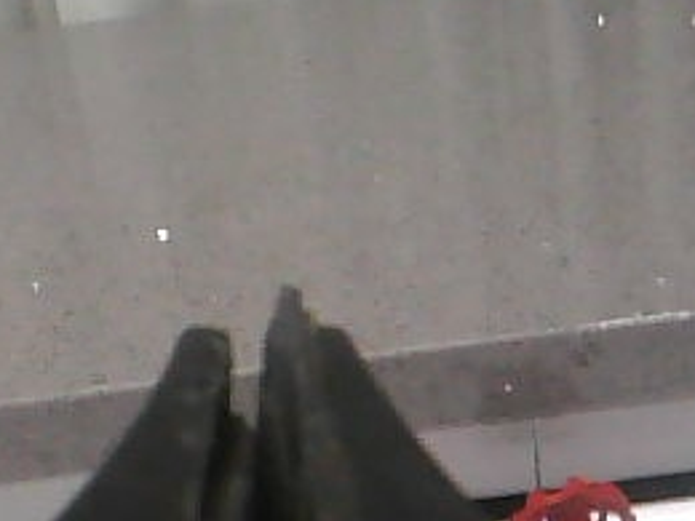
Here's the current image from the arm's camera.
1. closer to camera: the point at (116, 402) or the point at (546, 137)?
point at (116, 402)
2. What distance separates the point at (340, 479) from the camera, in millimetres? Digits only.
93
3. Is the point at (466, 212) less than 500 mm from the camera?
No.
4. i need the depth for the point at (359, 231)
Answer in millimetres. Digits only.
684
